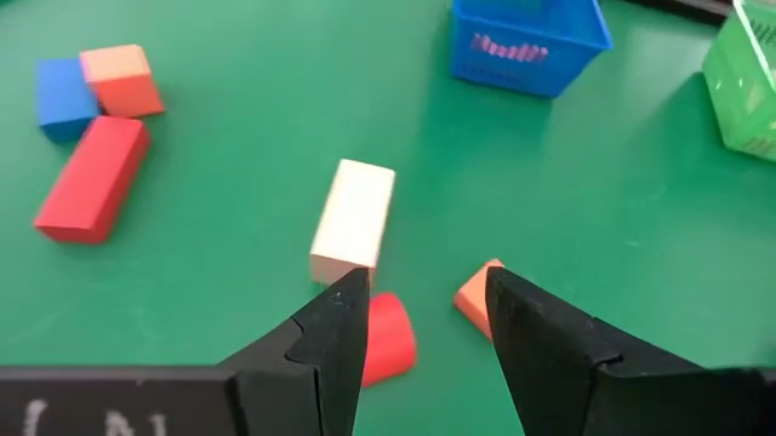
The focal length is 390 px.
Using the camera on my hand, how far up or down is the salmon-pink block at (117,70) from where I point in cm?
Up: 6.1cm.
